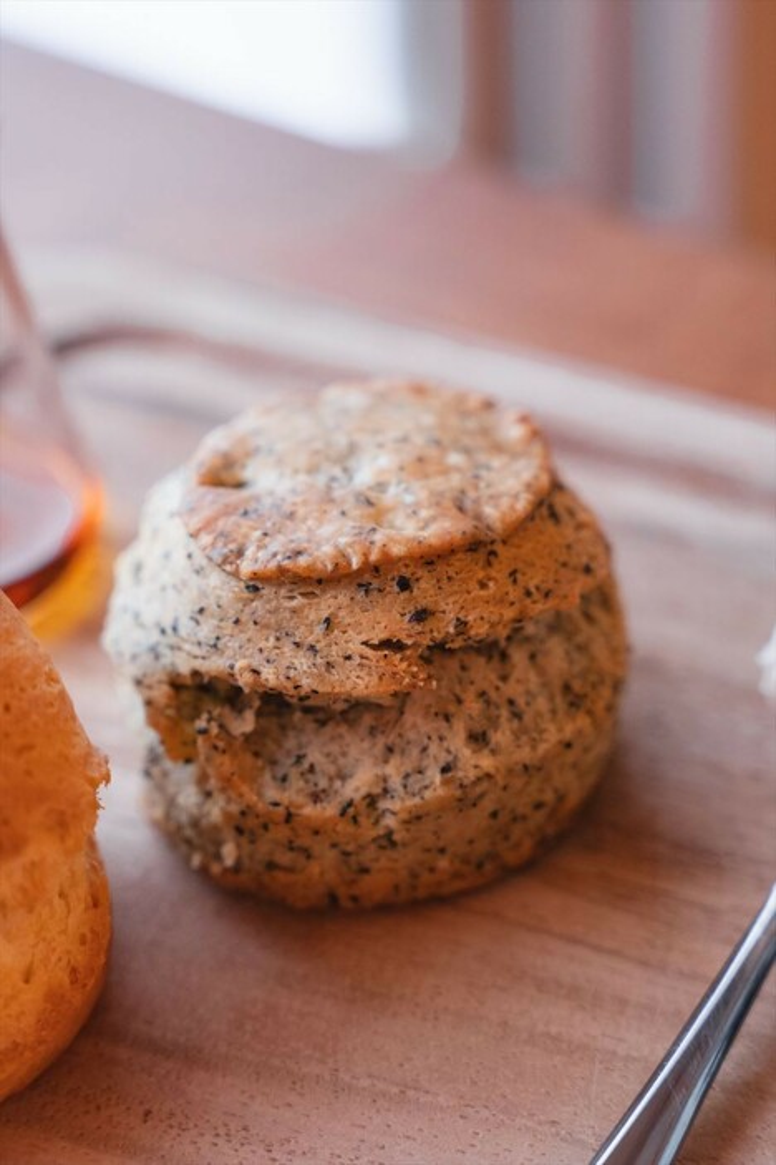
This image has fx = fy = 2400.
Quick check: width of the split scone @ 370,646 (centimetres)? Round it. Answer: 6 cm
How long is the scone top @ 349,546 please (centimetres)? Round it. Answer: 6 cm
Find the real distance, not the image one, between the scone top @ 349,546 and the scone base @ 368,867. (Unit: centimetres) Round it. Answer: 4 cm
